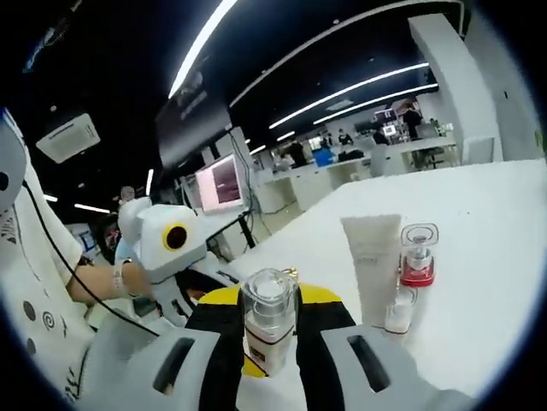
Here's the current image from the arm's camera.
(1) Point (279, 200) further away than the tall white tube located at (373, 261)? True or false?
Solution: True.
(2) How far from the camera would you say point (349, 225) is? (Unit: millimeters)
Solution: About 164 mm.
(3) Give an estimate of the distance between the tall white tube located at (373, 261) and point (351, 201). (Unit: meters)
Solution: Best guess: 0.685 m.
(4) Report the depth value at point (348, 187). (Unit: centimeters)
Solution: Roughly 105.0 cm.
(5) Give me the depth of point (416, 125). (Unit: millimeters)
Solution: It's roughly 2465 mm from the lens.
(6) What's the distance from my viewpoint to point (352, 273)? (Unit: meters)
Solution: It's 0.339 m away.
